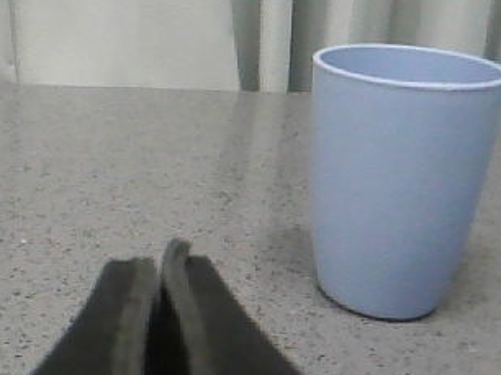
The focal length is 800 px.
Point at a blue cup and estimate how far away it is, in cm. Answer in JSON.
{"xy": [406, 115], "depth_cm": 30.3}
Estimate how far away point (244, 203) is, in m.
0.460
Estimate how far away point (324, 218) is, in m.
0.342
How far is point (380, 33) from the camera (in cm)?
72.6
